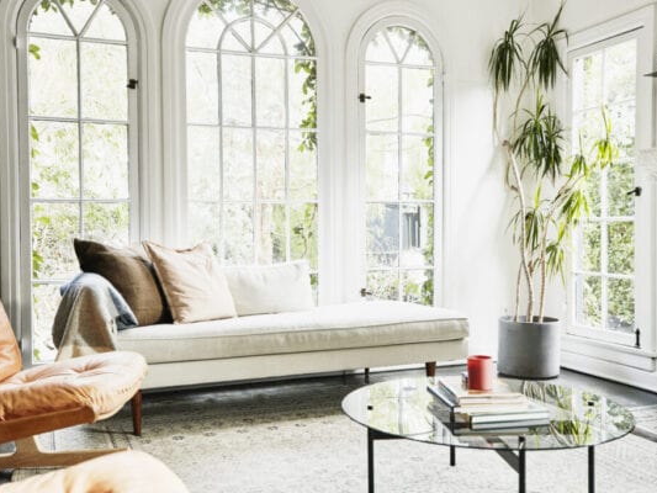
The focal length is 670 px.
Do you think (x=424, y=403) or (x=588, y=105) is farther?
(x=588, y=105)

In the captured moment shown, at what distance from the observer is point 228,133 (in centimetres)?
413

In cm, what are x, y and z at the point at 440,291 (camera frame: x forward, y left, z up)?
(465, -78, -31)

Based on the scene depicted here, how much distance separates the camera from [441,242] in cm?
464

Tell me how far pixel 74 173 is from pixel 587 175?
3.08 meters

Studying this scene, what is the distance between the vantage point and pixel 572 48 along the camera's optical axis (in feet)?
14.7

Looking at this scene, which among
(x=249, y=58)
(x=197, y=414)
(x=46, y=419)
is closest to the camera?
(x=46, y=419)

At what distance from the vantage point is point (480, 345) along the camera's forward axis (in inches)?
187

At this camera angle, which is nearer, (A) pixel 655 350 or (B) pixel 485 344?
(A) pixel 655 350

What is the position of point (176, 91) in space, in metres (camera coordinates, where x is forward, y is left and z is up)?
(3.98, 0.91, 0.92)

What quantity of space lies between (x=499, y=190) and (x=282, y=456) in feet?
9.07

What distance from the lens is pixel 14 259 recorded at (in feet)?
11.9

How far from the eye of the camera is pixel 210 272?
3651mm

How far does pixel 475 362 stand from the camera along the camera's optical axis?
7.23 feet

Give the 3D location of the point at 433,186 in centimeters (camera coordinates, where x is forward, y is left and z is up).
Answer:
(464, -73, 42)

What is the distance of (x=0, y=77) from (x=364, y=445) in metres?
2.73

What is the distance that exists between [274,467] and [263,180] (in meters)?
2.05

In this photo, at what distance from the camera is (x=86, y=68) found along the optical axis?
12.6 feet

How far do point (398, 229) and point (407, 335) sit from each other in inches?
43.9

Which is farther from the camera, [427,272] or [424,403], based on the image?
[427,272]

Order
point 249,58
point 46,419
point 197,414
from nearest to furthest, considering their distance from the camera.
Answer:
1. point 46,419
2. point 197,414
3. point 249,58

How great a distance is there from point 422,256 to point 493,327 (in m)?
0.75

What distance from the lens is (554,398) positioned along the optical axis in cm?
233
